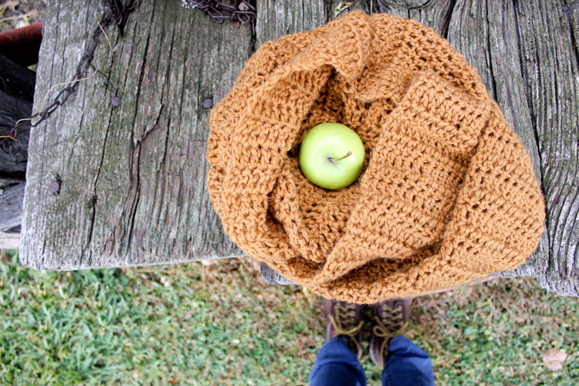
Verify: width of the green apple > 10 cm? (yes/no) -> No
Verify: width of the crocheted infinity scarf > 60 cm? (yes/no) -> No
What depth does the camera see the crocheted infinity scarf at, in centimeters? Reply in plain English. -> The crocheted infinity scarf sits about 49.7 cm away.
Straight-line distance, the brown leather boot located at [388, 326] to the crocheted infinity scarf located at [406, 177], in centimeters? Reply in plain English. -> I get 55.1 cm.
